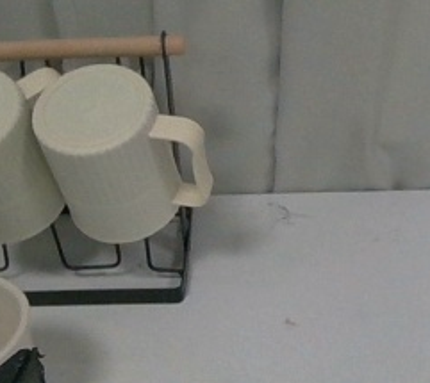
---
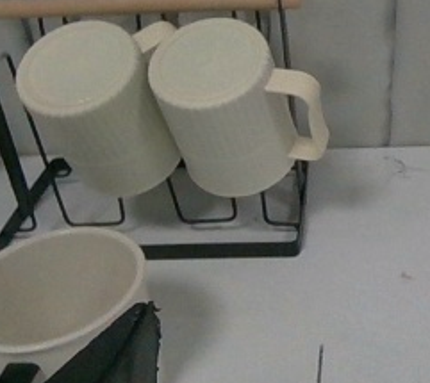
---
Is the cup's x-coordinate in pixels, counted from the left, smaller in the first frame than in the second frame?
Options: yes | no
yes

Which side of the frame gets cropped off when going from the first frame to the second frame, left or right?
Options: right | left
right

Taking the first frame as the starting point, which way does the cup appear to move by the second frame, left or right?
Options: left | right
right

